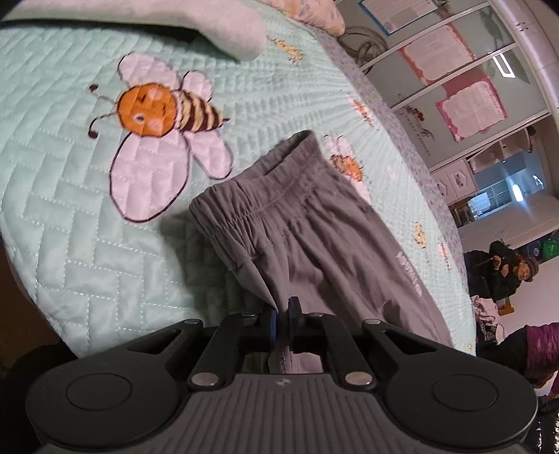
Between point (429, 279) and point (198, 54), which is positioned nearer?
point (198, 54)

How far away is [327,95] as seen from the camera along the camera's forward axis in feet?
1.694

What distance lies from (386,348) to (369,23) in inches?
102.26

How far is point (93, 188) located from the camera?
0.122 metres

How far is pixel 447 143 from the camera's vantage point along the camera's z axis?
6.484 ft

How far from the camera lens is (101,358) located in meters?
0.058

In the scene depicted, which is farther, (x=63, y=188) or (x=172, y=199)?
(x=172, y=199)

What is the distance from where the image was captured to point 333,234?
0.252m

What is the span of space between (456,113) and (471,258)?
1319mm

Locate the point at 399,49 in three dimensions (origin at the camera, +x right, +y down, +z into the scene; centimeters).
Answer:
(103.1, -168.7, 166.8)

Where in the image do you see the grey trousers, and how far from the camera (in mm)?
[314, 237], 235 mm

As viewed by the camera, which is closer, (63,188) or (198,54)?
(63,188)

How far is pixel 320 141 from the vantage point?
384 millimetres

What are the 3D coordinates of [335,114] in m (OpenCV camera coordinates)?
(0.109, -0.262, 0.492)

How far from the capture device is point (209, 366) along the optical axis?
6.5 cm

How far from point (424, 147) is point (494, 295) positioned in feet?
4.899

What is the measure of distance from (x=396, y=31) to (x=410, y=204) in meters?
2.055

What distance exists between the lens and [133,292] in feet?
0.408

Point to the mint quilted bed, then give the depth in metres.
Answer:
[70,216], 0.106 metres
